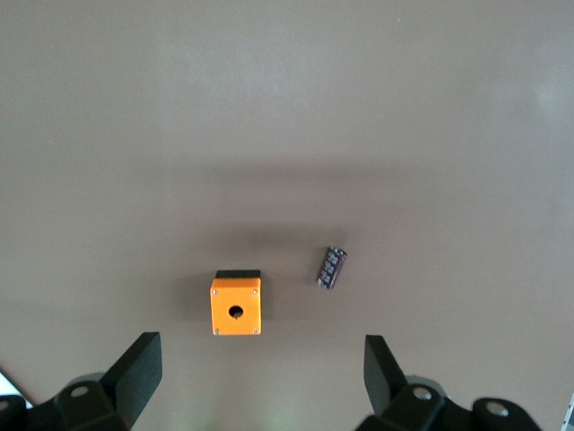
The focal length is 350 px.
From where this photo was taken, how far away is the surface at x=0, y=170, in cm?
Answer:
It's roughly 49.6cm from the lens.
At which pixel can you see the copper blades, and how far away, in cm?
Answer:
This photo doesn't show any copper blades.
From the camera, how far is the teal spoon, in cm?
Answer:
I can't answer that: there isn't a teal spoon in the photo.
Find the orange cube and give the pixel.
Answer:
x=235, y=306
